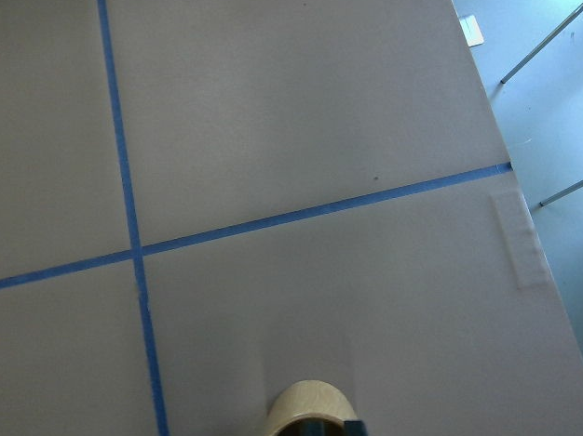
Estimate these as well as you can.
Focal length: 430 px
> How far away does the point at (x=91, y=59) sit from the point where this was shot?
Close to 49.6 centimeters.
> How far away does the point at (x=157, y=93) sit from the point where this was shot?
Close to 48.3 centimeters.
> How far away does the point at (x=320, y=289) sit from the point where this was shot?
Close to 43.1 centimeters.
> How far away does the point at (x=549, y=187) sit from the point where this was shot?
Close to 142.5 centimeters.
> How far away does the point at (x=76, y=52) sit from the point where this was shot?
Close to 49.8 centimeters.
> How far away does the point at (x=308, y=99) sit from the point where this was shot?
Close to 47.5 centimeters.
